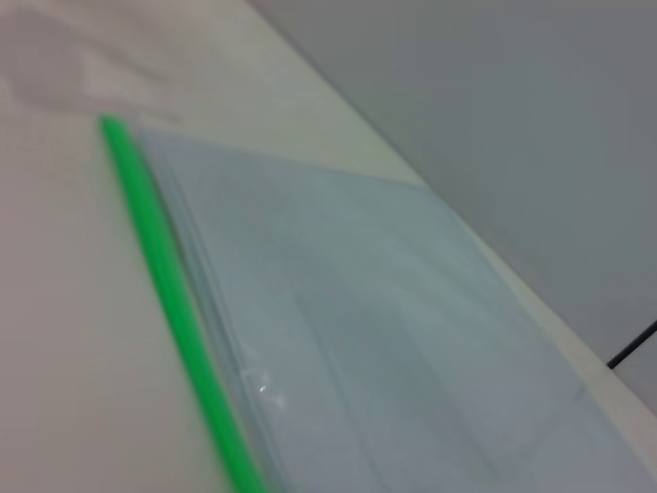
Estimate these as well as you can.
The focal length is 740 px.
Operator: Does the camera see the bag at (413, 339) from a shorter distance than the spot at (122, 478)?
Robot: no
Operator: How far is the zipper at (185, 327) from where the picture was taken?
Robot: 27.1cm
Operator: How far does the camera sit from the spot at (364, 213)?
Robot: 42.1cm
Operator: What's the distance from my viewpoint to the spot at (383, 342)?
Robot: 33.6cm
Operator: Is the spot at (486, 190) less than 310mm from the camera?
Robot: no
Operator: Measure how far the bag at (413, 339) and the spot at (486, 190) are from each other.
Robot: 17.9cm
